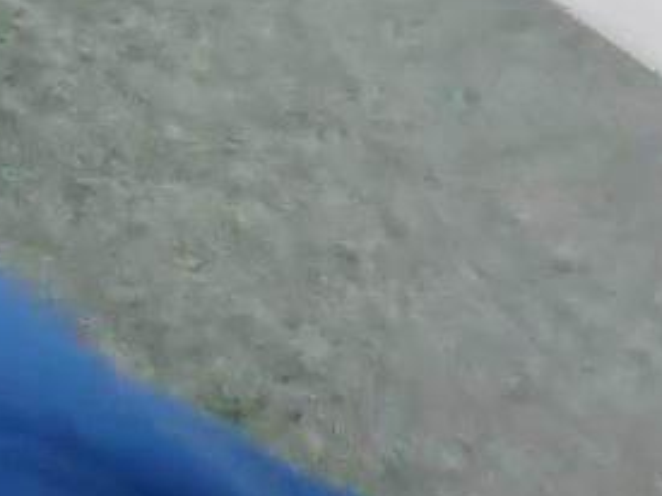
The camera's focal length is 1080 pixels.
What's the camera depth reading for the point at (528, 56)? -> 44.7 centimetres
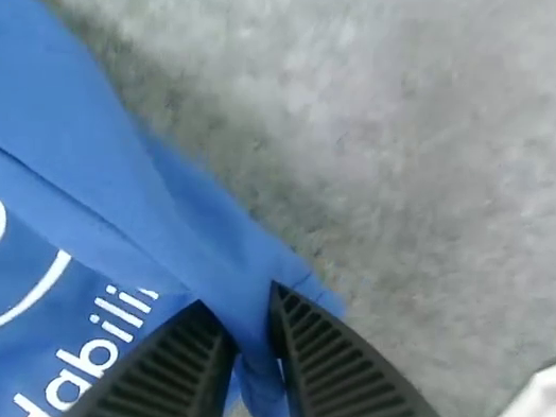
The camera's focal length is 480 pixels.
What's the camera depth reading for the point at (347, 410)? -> 8.6 centimetres
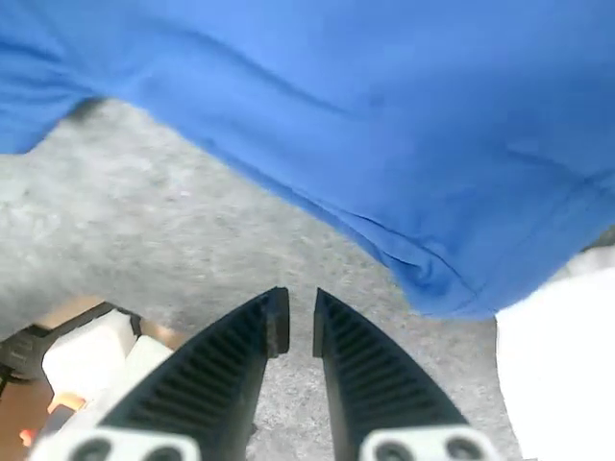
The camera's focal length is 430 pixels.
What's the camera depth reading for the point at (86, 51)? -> 17.3 centimetres
